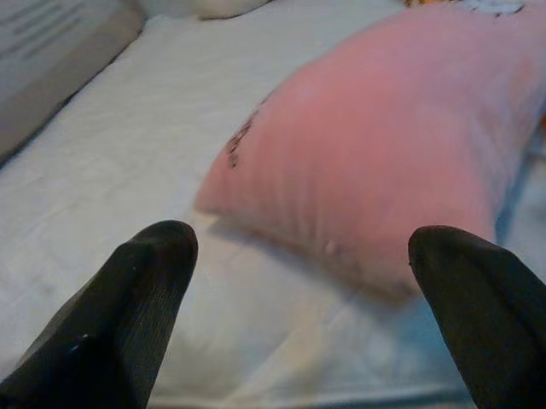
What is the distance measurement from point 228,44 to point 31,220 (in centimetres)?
59.0

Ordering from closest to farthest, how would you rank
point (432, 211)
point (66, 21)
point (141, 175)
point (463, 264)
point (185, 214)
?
point (463, 264) < point (432, 211) < point (185, 214) < point (141, 175) < point (66, 21)

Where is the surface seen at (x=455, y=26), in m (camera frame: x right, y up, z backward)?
(0.157, 0.156, -0.301)

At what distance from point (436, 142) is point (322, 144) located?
0.07 metres

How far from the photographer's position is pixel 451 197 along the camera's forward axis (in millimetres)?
202

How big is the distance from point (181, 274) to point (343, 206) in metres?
0.15

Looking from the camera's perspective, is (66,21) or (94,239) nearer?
(94,239)

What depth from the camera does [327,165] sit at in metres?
0.24

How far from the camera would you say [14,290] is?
0.36 meters

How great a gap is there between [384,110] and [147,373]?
0.22 meters

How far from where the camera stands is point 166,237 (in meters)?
0.09

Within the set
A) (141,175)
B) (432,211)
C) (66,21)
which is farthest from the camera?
(66,21)

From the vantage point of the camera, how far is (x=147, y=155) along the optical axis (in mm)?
512

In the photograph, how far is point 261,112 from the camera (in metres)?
0.30

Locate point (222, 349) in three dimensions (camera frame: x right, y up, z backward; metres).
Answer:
(-0.047, -0.126, -0.301)

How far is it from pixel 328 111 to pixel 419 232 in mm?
170

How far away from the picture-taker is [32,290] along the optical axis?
1.173ft

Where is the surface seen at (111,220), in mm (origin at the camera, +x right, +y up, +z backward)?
(-198, -18, -414)

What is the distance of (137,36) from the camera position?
1.03 m

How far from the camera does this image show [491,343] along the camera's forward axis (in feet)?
0.22

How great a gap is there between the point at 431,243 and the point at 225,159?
0.779 feet

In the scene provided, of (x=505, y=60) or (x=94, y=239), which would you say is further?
(x=94, y=239)

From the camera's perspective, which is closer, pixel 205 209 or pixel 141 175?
pixel 205 209
